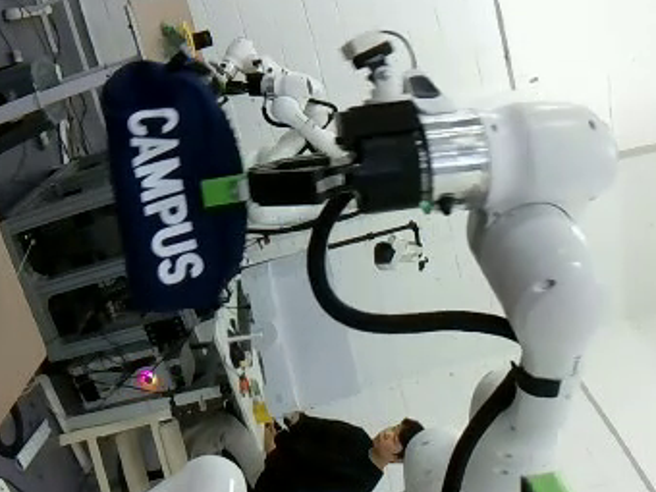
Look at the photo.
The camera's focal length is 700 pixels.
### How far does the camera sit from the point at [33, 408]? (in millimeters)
~2489 millimeters

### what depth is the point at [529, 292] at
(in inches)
~21.7 inches

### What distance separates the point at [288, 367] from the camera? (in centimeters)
~249.3 centimeters

